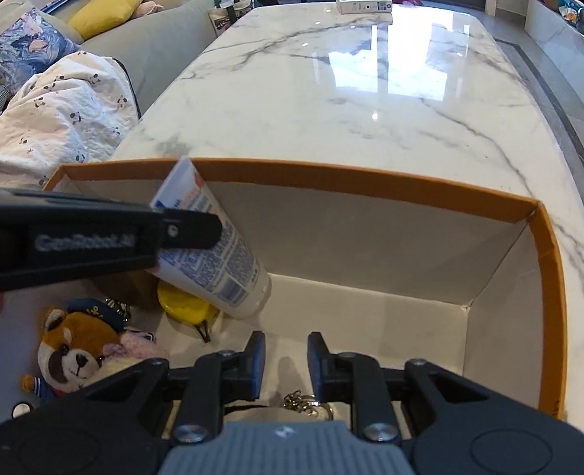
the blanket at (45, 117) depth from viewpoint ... 55.2 cm
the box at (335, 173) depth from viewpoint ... 13.8 cm
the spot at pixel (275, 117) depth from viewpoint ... 36.5 cm
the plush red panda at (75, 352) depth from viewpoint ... 16.7 cm
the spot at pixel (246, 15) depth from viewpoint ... 67.4 cm
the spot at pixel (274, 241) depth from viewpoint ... 19.7 cm
